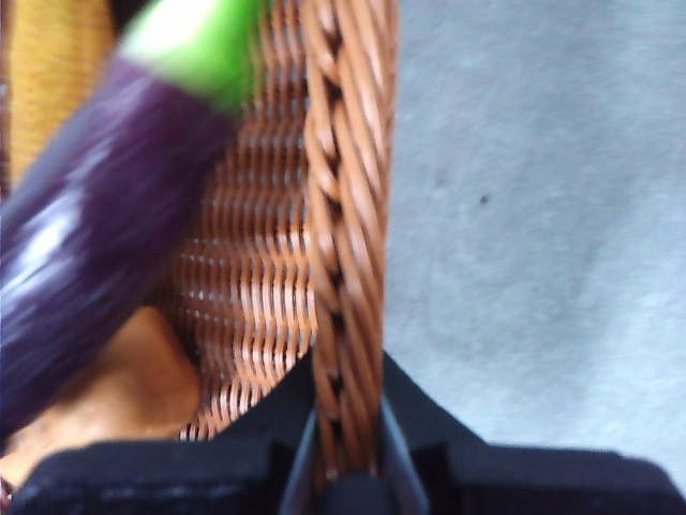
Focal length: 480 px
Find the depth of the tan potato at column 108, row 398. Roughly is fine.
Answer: About 16 centimetres.
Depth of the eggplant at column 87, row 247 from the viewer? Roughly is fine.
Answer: About 12 centimetres.
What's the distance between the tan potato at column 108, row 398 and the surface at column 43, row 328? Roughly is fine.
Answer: About 5 centimetres.
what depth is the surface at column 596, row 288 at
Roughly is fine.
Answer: About 24 centimetres.
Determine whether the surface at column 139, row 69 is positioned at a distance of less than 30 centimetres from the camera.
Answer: Yes.
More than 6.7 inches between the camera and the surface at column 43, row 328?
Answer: No.
